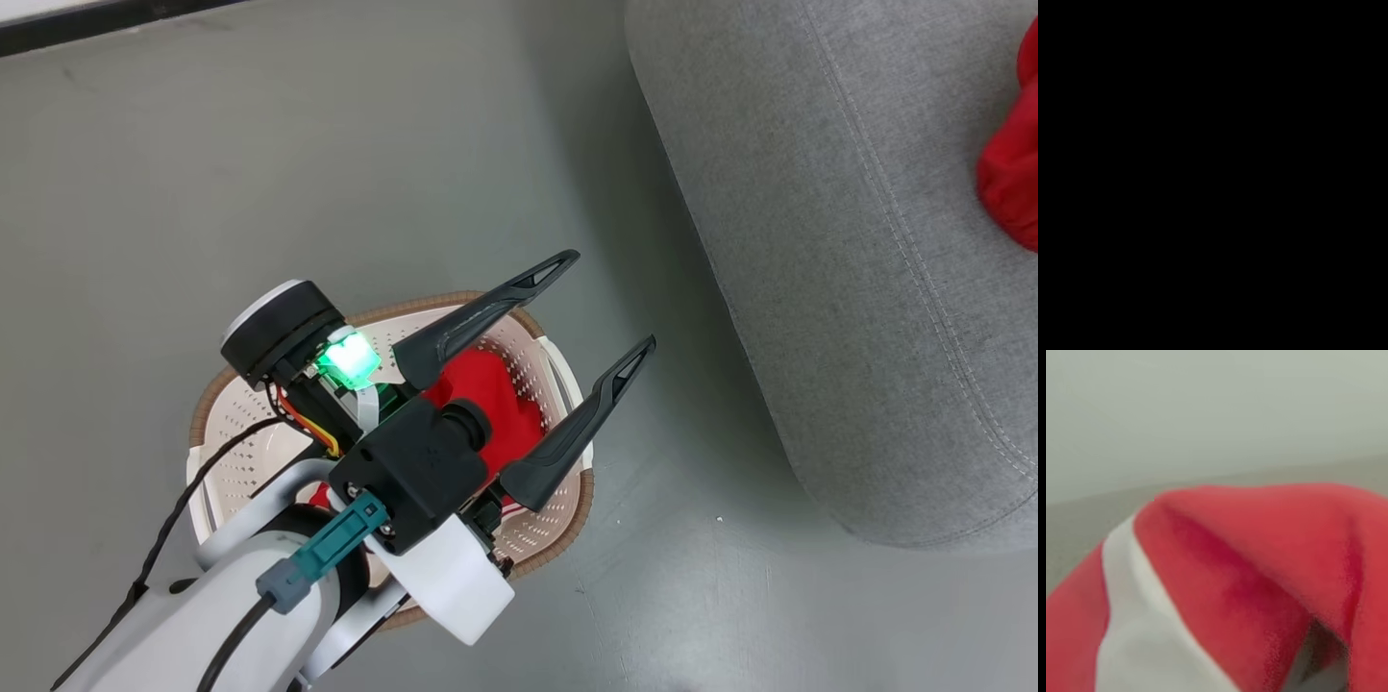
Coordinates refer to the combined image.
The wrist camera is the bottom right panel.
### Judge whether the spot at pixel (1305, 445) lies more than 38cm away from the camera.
yes

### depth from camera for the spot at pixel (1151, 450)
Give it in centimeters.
I'd estimate 66.1cm.

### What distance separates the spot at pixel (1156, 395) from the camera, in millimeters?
It's roughly 631mm from the lens.

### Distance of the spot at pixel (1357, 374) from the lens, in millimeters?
Close to 651mm.

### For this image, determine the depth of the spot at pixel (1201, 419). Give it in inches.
I'd say 25.6in.

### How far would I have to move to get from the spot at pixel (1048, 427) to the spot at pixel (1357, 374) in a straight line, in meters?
Straight line: 0.331m.

